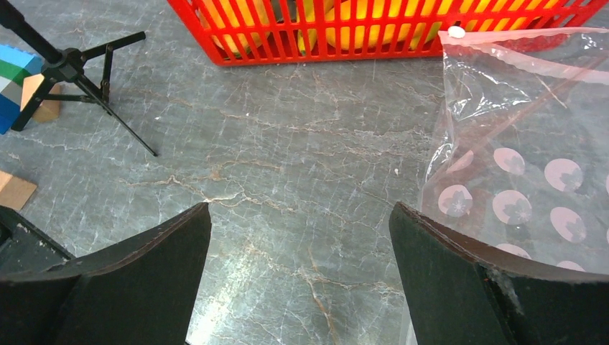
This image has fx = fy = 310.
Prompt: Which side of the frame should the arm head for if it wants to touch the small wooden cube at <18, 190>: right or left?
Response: left

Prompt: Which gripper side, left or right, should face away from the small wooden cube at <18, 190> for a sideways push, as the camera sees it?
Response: right

